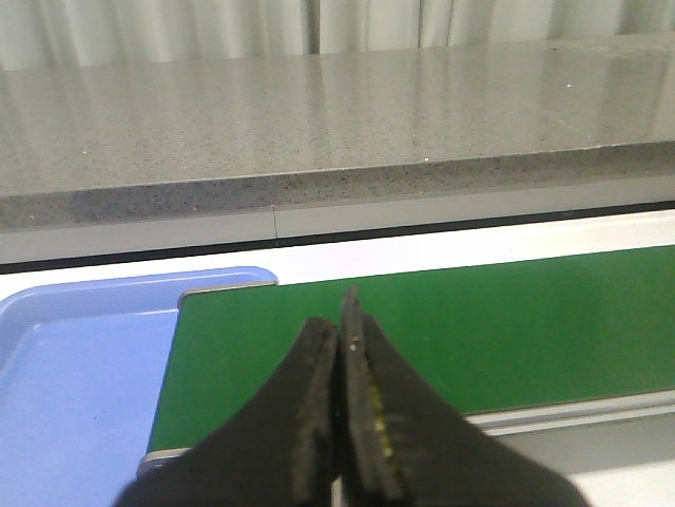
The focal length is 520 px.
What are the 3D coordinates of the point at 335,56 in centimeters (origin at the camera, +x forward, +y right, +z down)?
(110.8, -0.5, -37.0)

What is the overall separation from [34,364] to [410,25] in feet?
3.229

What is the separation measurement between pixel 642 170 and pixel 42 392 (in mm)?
656

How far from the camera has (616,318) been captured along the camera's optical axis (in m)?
0.369

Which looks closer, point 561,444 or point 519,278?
point 561,444

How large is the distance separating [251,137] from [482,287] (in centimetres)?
37.8

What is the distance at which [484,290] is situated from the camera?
16.00 inches

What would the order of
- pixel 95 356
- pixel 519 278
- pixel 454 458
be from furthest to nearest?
pixel 95 356, pixel 519 278, pixel 454 458

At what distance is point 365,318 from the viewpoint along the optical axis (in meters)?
0.105

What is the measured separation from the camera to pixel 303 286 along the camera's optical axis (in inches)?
16.62

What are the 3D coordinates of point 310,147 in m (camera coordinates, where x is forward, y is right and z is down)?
(0.631, -0.034, -0.101)

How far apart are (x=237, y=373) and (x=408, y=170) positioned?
32.0cm

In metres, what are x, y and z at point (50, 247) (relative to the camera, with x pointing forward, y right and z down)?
(0.572, -0.316, 0.019)

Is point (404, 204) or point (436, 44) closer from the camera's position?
point (404, 204)

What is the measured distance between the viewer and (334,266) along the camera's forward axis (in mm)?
566

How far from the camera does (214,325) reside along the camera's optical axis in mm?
383

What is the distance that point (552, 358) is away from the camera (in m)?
0.340

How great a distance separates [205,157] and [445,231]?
29.9 cm

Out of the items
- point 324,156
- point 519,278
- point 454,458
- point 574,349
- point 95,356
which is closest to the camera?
point 454,458

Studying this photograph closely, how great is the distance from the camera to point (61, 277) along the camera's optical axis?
56.3 cm

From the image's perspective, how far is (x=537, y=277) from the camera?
16.42 inches

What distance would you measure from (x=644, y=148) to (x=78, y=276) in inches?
25.50

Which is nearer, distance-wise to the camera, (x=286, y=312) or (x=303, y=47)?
(x=286, y=312)
